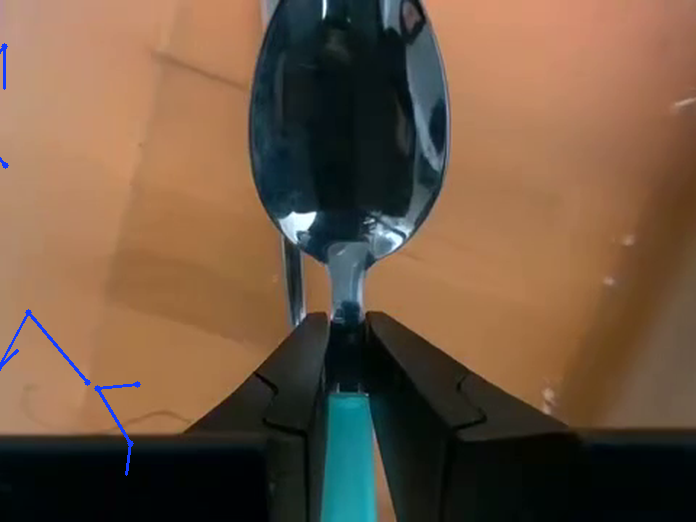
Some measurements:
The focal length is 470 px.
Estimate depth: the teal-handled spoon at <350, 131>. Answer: approximately 0.091 m
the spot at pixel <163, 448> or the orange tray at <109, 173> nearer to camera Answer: the spot at pixel <163, 448>
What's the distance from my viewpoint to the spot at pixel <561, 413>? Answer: approximately 0.179 m
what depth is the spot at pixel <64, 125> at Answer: approximately 0.147 m
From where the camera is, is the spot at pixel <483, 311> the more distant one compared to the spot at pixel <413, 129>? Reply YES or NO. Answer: YES
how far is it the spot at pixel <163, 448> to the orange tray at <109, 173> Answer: approximately 0.141 m
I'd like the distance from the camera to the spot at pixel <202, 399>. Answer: approximately 0.171 m
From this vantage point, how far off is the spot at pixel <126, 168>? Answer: approximately 0.151 m
